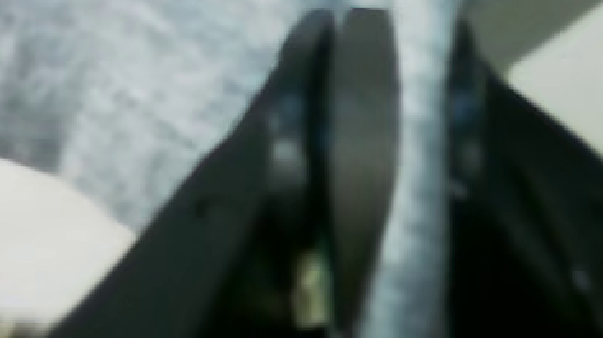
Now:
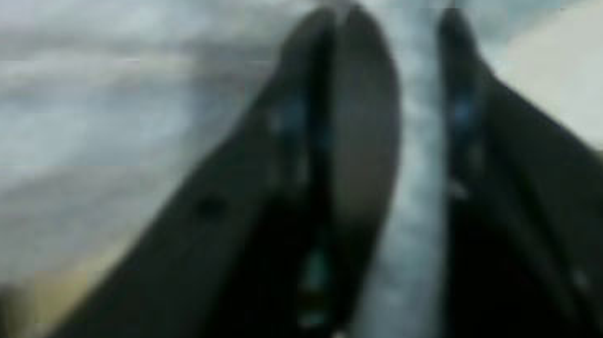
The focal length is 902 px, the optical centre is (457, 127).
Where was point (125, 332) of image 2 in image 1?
on the gripper
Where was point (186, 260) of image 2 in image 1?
on the gripper
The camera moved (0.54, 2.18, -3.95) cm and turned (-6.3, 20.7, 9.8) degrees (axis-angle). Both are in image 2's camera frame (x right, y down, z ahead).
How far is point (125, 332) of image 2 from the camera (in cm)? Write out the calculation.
Same point in image 1: it moves with the camera, so can't triangulate
Estimated depth ≈ 6.8 cm
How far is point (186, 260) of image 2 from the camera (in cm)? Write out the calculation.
Same point in image 1: it moves with the camera, so can't triangulate
Estimated depth ≈ 7.7 cm
